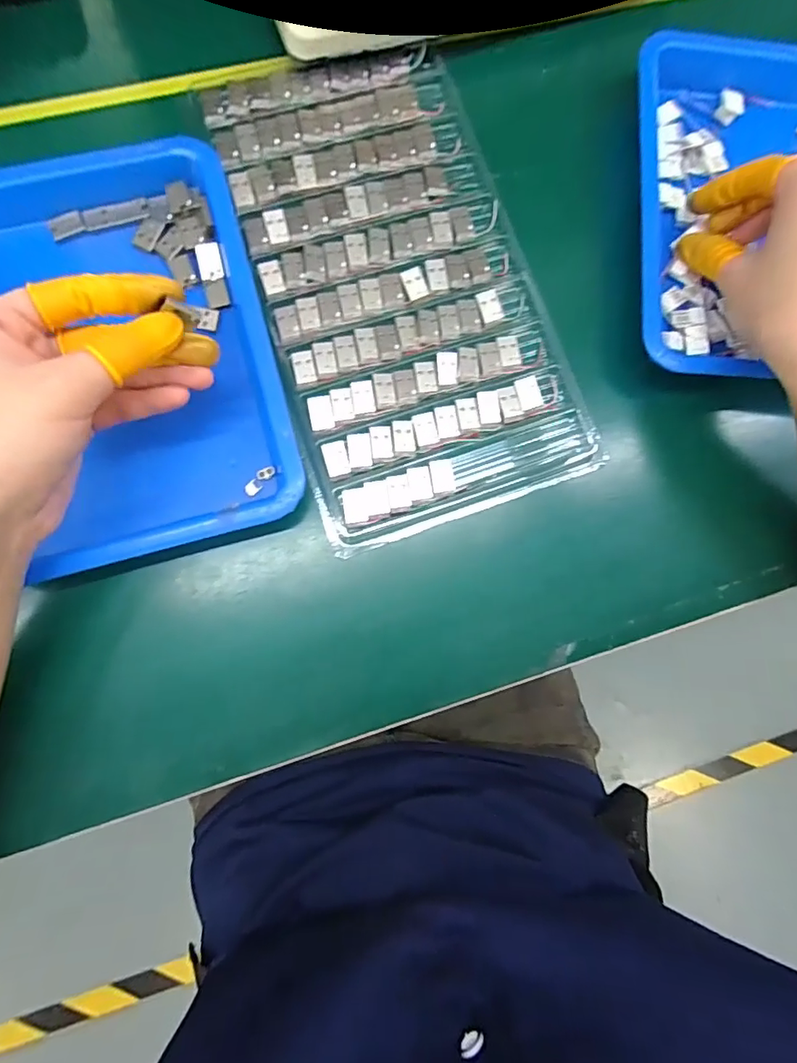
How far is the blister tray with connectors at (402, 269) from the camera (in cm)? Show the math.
Edges: (337, 64), (470, 514)
True size ≈ 27.0 cm
Size in the image = √((470 − 337)² + (514 − 64)²) = 469 px
Focal length ≈ 520 px
Depth = focal length × true size ÷ size in the image = 520 × 27.0 ÷ 469 = 29.9 cm
